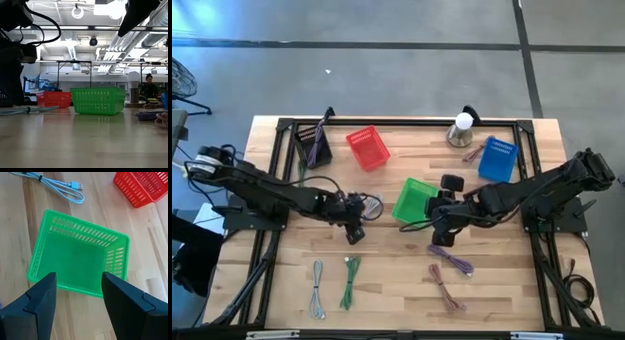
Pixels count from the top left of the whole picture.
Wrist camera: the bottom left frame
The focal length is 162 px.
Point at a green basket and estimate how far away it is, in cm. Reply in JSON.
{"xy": [77, 255], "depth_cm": 30.1}
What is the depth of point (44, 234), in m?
0.27
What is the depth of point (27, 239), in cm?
28.6
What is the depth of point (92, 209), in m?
0.34
